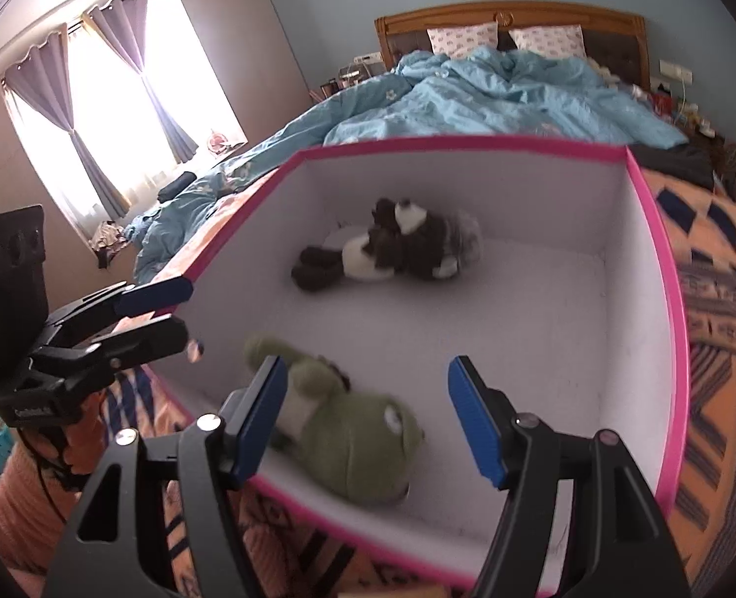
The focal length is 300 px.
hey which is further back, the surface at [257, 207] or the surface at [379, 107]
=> surface at [379, 107]
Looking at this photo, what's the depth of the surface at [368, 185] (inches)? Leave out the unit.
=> 10
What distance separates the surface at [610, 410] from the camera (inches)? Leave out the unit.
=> 5
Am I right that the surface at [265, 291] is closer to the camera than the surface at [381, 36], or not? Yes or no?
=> yes
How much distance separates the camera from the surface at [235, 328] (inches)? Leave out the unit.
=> 10
